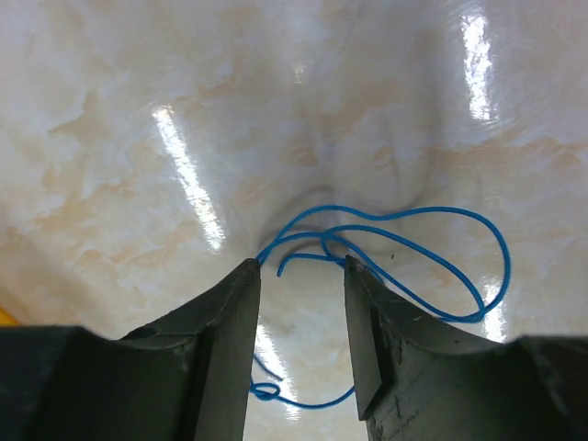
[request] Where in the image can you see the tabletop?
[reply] 139,92
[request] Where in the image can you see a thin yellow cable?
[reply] not found
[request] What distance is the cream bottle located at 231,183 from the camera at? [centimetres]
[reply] no cream bottle in this image
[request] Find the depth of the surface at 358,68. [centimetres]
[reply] 11.9 cm
